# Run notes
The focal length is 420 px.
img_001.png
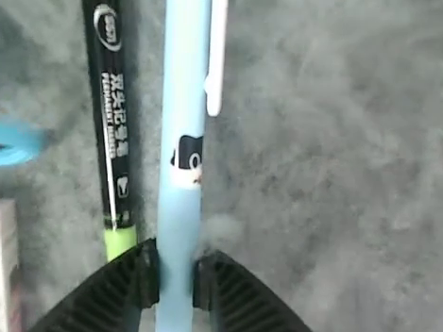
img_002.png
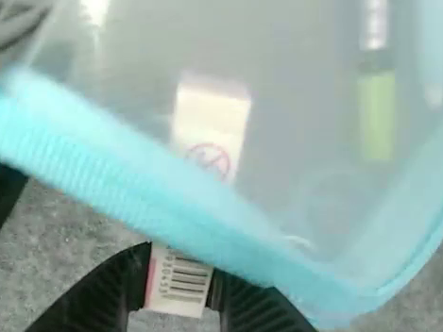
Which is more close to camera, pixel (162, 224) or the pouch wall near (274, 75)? pixel (162, 224)
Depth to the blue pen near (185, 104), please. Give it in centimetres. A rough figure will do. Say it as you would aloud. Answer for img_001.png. eleven centimetres
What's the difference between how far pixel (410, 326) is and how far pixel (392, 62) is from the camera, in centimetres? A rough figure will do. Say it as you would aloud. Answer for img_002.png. five centimetres
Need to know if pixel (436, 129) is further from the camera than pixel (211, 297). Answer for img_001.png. yes
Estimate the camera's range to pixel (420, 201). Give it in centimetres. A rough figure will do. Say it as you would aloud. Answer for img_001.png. fifteen centimetres
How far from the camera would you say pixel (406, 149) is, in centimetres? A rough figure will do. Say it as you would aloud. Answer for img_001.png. fourteen centimetres
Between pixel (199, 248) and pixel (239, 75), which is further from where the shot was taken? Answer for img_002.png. pixel (239, 75)
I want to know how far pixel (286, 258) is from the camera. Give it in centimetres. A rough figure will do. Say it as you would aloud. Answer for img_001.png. fifteen centimetres
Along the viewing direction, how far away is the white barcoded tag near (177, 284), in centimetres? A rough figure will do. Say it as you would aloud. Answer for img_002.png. twelve centimetres
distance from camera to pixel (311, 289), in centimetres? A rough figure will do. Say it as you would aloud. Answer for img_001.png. fifteen centimetres
